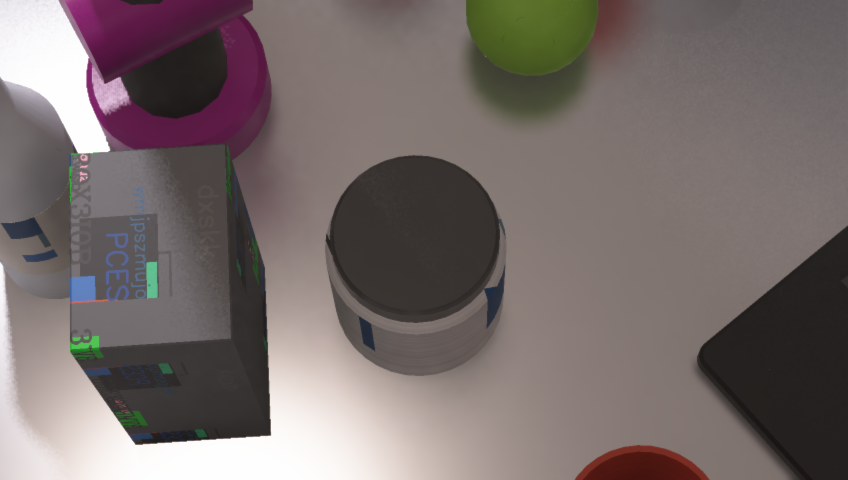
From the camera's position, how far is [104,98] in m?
0.982

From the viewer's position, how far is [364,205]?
89.1 cm

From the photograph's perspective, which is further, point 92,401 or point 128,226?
point 92,401

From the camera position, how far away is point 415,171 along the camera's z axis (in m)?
0.896

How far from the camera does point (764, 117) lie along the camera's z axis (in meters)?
1.009

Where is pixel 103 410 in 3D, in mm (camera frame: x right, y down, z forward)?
(-162, 86, 963)

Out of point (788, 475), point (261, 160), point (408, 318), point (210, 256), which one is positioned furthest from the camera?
point (261, 160)

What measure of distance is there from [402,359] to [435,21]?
7.97 inches

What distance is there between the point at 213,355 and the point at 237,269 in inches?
1.69

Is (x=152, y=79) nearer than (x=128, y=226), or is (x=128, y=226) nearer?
(x=128, y=226)

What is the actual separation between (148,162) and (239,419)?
0.516 ft

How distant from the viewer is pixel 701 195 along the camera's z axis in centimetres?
99.5

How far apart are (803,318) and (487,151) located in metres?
0.185

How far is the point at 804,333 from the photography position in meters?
0.957

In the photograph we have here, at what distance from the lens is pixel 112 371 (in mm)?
829

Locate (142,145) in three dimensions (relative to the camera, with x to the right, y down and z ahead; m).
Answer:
(-0.144, -0.048, 0.974)

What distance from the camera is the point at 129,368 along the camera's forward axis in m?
0.826
